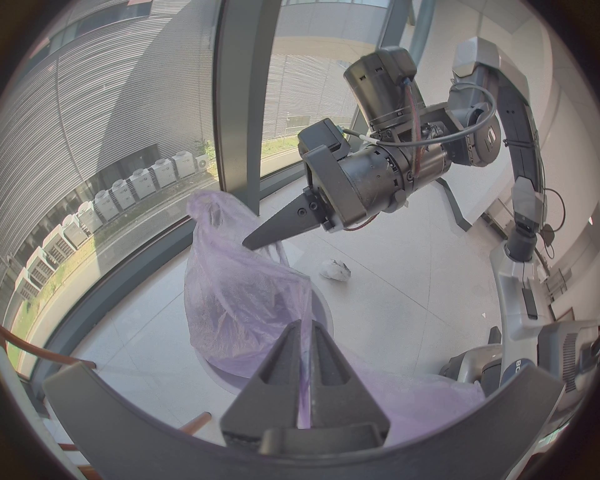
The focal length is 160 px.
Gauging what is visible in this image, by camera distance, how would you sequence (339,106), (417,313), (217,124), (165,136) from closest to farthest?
(165,136) < (217,124) < (417,313) < (339,106)

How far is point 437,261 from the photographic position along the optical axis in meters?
0.756

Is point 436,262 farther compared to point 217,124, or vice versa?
point 436,262

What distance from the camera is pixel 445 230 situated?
1.012 metres

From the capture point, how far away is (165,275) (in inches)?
17.51

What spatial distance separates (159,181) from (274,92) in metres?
0.567

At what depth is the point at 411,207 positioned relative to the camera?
42.35 inches

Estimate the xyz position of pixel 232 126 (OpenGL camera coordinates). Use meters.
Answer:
(-0.199, 0.334, -0.396)

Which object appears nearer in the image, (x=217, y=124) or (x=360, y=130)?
(x=217, y=124)

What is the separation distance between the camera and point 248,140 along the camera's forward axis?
409 mm

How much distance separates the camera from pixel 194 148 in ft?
1.397

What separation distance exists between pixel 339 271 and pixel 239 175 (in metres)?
0.463

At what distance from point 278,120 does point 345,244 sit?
65.7 cm

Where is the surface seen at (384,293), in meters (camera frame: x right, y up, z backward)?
(0.330, -0.205, -0.571)

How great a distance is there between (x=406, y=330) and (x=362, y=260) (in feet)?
1.067

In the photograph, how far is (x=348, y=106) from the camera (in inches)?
43.10

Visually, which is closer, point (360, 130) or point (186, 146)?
point (186, 146)

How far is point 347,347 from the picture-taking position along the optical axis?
1.411 feet

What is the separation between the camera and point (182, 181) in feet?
1.501

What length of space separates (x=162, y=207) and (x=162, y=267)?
0.207 meters

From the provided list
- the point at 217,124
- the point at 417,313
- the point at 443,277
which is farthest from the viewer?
the point at 443,277

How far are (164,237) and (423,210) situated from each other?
1622 millimetres

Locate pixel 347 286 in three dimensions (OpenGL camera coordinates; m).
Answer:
(0.172, -0.166, -0.563)
